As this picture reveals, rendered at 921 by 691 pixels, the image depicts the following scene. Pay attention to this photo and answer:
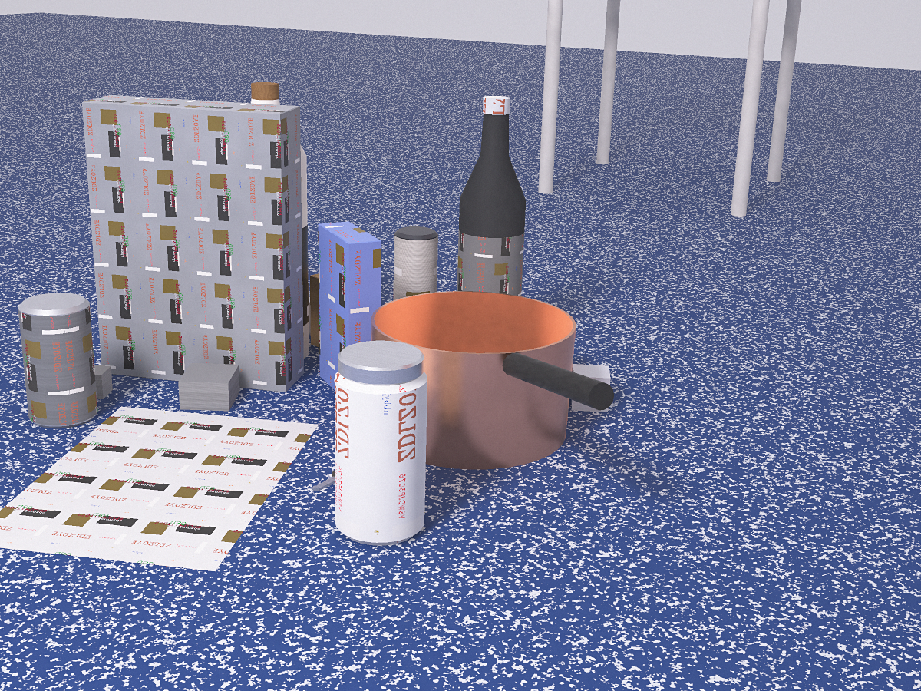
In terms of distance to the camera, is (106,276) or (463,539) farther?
(106,276)

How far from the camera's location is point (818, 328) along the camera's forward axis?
1534 millimetres

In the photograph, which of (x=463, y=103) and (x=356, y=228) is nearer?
(x=356, y=228)

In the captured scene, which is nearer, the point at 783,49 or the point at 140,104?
the point at 140,104

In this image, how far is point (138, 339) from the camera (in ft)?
4.19

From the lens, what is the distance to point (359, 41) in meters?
5.54

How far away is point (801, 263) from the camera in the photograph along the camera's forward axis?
1.85 metres

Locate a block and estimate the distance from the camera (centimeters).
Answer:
(209, 387), 120.0 centimeters

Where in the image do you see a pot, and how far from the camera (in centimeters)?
(491,387), 106.5 centimeters

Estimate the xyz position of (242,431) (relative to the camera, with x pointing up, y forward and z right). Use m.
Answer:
(-0.085, 1.158, -0.216)

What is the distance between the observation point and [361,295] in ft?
3.94

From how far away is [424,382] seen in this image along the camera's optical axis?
0.93m

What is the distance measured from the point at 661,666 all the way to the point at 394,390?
0.930 feet

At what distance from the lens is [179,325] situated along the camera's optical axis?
1.26 m

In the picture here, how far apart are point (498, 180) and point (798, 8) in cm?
134.4

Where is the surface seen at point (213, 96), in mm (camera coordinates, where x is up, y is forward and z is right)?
(751, 3536, -744)

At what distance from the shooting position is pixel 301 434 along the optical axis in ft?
3.79

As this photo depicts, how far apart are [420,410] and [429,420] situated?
15.9 cm

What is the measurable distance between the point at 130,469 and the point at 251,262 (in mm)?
263
